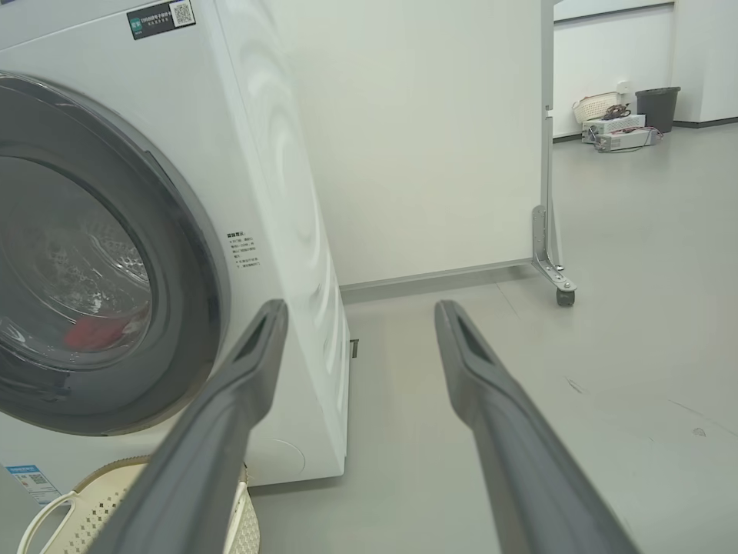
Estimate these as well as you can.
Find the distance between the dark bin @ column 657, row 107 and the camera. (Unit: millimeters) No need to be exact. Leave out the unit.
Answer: 2455
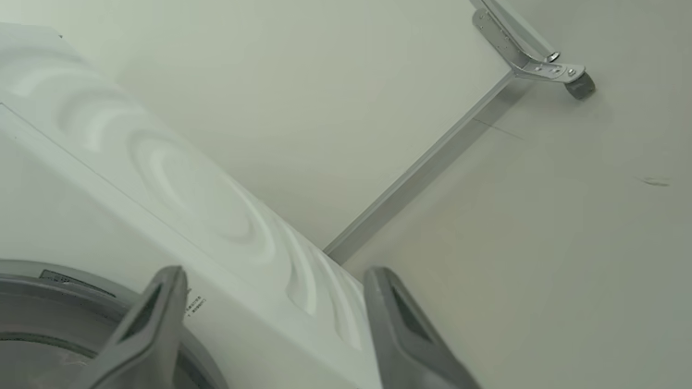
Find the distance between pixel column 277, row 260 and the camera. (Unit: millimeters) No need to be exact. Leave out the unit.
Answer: 683
